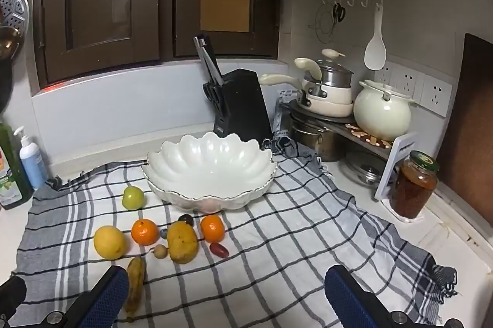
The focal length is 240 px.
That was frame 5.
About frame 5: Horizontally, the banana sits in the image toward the left.
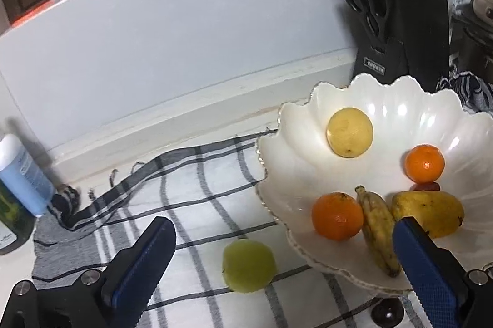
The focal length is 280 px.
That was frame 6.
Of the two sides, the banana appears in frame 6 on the right.
